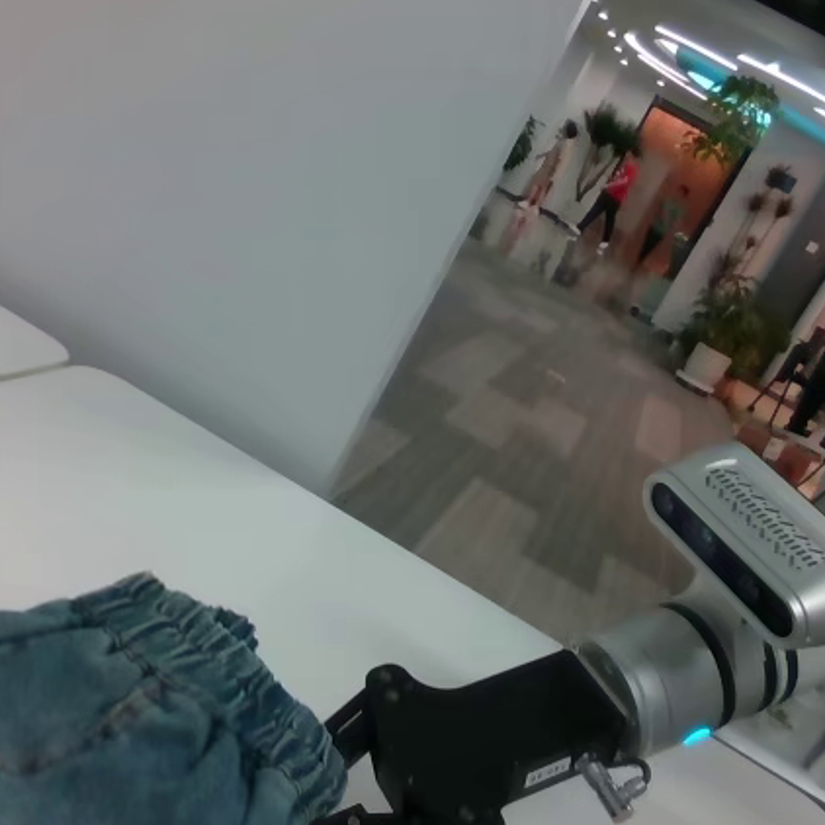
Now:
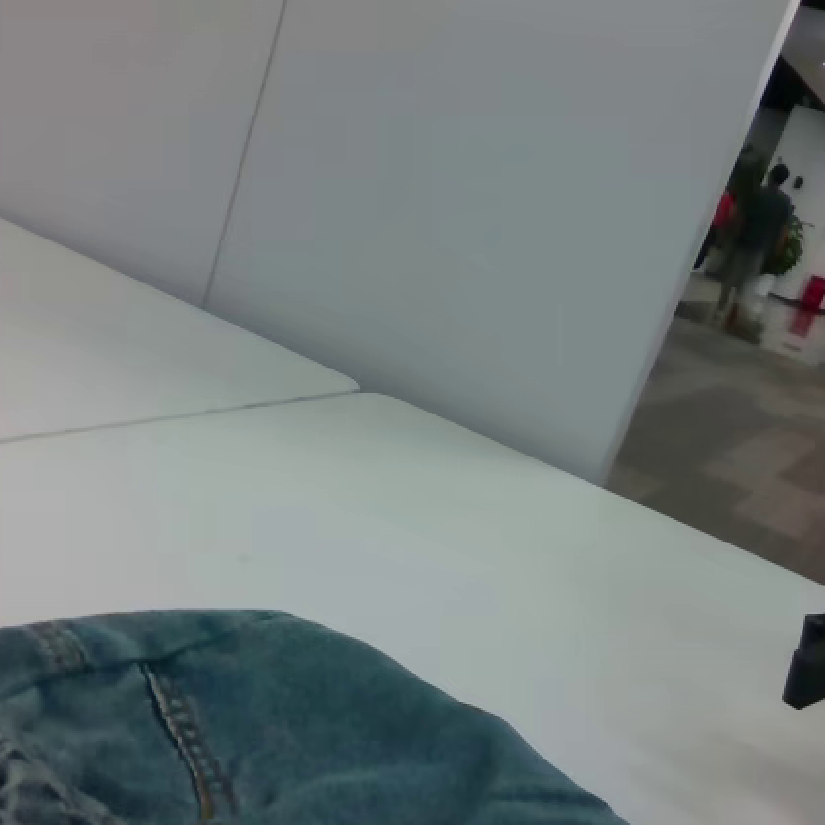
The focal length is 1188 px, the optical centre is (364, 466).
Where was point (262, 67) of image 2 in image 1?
out of view
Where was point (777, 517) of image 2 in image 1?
[482, 423]
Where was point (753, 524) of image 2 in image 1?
[460, 431]
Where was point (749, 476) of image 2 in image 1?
[461, 378]
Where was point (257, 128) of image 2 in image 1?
out of view
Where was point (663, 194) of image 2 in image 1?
[426, 192]
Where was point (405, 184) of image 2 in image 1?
[140, 125]
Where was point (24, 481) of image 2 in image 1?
out of view
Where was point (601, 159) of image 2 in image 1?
[363, 140]
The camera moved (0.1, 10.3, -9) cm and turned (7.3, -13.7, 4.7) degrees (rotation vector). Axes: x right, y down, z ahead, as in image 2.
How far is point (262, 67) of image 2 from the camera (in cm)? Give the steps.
In image 1: out of view, so can't triangulate
Estimated depth ≈ 100.4 cm
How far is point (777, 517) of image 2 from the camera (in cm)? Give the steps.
In image 1: (482, 423)
Lens distortion: small
Corrected for the turn = (482, 423) rotated by (-7.3, 13.7, -4.7) degrees = (785, 555)
Disparity in y = 555 − 517 = 38 px
Pixels from centre = 555 − 466 = 89 px
Depth = (focal length × move down − pixels from centre × move ahead) / disparity = (1188 × 10.3 − 89 × (-9)) / 38 = (12236.4 − (-801)) / 38 = 13037.4 / 38 = 343.1 cm
